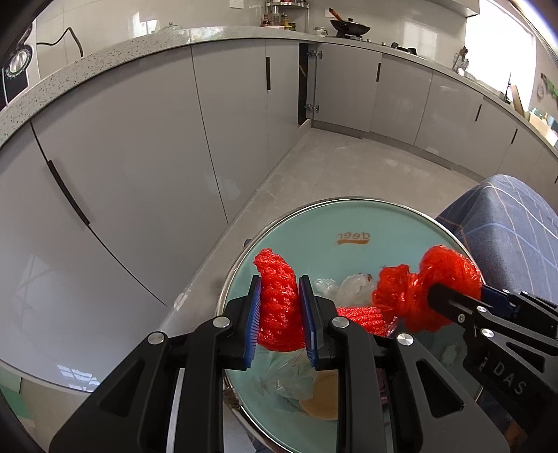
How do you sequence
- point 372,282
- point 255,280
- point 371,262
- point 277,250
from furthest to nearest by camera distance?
point 371,262, point 372,282, point 277,250, point 255,280

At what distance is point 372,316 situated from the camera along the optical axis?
121mm

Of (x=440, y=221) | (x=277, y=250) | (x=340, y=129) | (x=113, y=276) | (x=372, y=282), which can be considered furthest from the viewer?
(x=340, y=129)

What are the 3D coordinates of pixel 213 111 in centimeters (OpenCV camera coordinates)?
(-18.7, -33.8, 53.0)

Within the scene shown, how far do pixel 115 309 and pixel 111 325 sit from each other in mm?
51

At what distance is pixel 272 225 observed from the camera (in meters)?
0.168

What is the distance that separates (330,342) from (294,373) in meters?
0.135

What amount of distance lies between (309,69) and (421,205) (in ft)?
4.013

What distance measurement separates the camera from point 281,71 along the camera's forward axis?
2.564 ft

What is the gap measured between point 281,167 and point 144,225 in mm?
934

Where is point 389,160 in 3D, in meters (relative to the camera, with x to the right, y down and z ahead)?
(0.787, -0.495, 1.351)

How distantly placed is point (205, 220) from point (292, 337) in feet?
2.131

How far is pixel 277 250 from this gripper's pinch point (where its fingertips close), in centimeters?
5.7

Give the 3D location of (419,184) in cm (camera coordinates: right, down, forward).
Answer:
(93.5, -29.9, 119.6)

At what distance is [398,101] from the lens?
1171mm

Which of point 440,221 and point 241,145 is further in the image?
point 241,145

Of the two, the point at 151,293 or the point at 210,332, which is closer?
the point at 210,332

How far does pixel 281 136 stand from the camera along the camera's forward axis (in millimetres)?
1074

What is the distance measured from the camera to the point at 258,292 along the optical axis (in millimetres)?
105

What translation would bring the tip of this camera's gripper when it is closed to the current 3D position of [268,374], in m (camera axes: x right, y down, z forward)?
(-0.009, 0.092, 0.028)

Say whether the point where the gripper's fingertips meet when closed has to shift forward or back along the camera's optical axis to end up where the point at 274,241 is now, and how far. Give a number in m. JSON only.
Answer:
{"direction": "forward", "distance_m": 0.045}

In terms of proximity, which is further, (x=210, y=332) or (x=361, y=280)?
(x=361, y=280)

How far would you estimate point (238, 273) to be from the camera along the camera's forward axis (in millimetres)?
143

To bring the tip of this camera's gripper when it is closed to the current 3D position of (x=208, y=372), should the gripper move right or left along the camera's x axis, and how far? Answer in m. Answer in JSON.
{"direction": "left", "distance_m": 0.021}

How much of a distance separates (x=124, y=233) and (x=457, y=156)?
6.662 ft

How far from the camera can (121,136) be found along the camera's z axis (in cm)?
30.5

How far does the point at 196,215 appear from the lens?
0.637m
